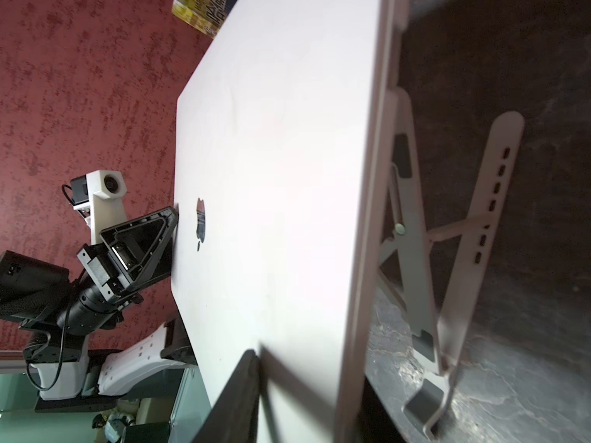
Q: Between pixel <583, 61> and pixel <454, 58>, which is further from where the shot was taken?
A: pixel <454, 58>
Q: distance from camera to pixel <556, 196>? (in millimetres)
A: 182 mm
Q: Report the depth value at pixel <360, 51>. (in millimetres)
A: 51 mm
